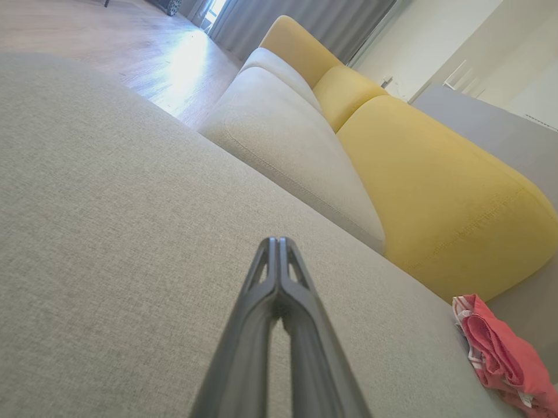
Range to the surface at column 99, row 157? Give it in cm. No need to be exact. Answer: I'd estimate 25 centimetres.
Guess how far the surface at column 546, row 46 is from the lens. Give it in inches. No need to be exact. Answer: Depth: 59 inches.
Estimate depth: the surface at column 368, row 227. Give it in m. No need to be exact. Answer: 0.75 metres from the camera.
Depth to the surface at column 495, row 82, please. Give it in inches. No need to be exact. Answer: It's 66 inches away.
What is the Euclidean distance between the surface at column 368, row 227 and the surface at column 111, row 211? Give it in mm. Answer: I get 649 millimetres.
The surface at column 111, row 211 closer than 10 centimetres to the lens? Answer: nope
